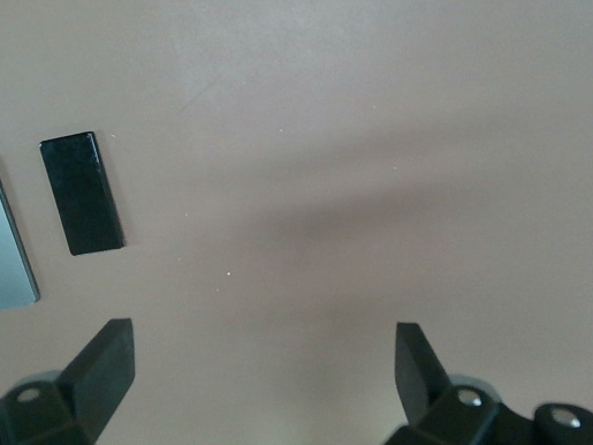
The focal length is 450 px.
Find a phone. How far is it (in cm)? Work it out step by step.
Location: (71, 157)
Endpoints: (66, 137), (98, 251)
Span in pixels = √((98 - 66)² + (251 - 137)²) = 118 px
Actual span ≈ 15.6 cm
Depth = focal length · actual span / span in pixels = 450 · 15.6 / 118 = 59.5 cm
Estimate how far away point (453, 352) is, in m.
0.606
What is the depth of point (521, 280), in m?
0.582
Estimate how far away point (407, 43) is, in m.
0.527
